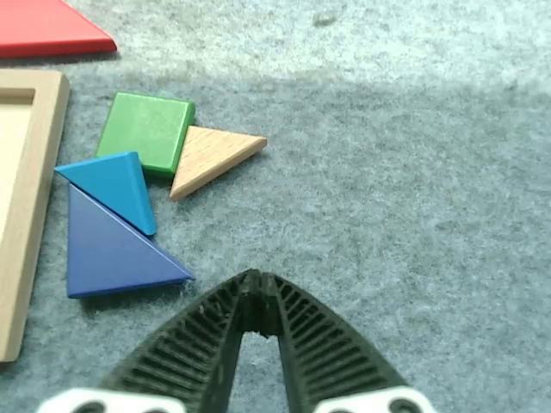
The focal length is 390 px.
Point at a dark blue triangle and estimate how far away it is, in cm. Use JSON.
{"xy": [113, 254], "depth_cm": 14.9}
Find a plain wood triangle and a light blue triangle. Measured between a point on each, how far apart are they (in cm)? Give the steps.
Plain wood triangle: pixel (212, 155), depth ≈ 16.4 cm
Light blue triangle: pixel (116, 186), depth ≈ 15.5 cm
Gap in the image plane ≈ 3.9 cm
Depth gap = 16.4 - 15.5 = 0.9 cm
Distance = sqrt(gap in the image plane^2 + depth gap^2) = sqrt(3.9^2 + 0.9^2) = 4.0 cm
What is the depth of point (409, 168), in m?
0.180
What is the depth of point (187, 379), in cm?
8.3
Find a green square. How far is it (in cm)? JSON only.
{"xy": [147, 129], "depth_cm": 16.6}
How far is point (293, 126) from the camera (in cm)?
18.2
